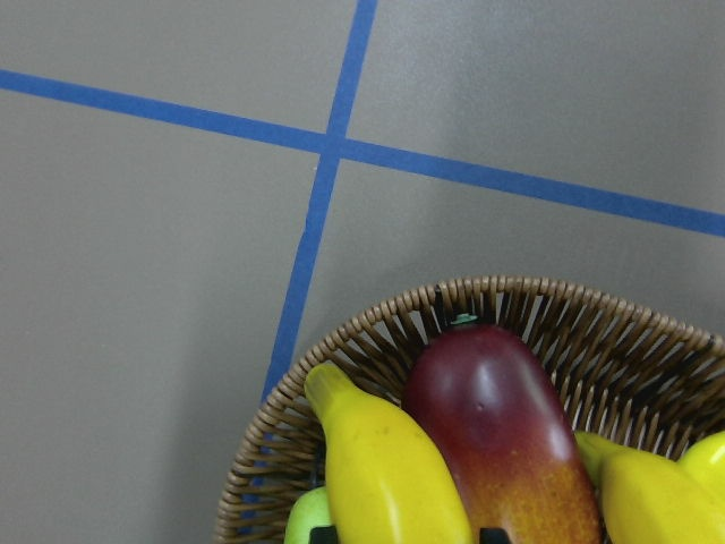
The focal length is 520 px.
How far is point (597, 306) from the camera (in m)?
0.201
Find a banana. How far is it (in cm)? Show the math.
Position in the image: (389, 481)
Edge pixels: (325, 468), (434, 445)
Span in the image = sqrt((434 - 325)**2 + (468 - 445)**2) = 111 px
Real span ~ 3.4 cm
Depth = focal length * real span / span in the image = 520 * 3.4 / 111 = 15.9 cm
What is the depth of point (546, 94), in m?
0.250
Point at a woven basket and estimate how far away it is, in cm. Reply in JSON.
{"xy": [638, 376], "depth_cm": 21.9}
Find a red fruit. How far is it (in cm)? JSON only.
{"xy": [479, 391], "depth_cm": 18.8}
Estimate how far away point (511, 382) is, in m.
0.189
